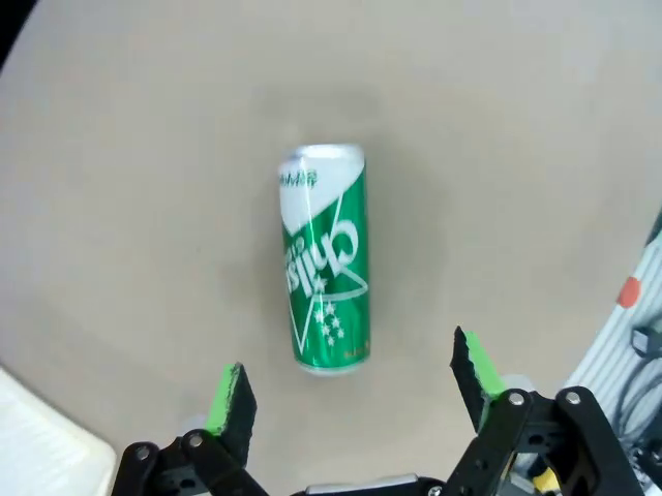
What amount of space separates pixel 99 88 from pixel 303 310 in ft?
0.712

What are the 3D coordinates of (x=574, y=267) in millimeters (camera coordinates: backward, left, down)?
(-267, -201, 11)

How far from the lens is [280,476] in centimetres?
29.5

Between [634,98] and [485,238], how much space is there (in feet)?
0.684

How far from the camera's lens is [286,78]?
227 millimetres

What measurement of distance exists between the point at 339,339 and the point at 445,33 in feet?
0.714

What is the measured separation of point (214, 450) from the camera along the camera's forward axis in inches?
3.51

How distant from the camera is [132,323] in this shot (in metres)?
0.258

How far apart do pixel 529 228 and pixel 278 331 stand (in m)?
0.201

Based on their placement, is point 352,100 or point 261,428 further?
point 261,428

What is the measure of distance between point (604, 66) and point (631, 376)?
1.705 feet

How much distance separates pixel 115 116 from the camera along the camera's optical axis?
8.84 inches

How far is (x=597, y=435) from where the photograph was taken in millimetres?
72

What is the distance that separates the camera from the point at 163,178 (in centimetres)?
23.7

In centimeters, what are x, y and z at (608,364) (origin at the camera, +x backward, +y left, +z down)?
(-45.9, -43.4, 17.3)

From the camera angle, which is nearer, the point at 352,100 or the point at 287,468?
the point at 352,100

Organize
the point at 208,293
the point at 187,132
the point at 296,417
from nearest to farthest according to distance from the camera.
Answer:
1. the point at 187,132
2. the point at 208,293
3. the point at 296,417

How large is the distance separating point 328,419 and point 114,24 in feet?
1.149

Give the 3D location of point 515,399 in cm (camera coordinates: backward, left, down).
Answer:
(-9.5, -5.3, 4.2)

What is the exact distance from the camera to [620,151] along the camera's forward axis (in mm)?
248

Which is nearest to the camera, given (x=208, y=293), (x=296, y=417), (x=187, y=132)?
(x=187, y=132)

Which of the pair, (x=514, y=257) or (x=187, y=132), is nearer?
(x=187, y=132)

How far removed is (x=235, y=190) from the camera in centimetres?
24.1
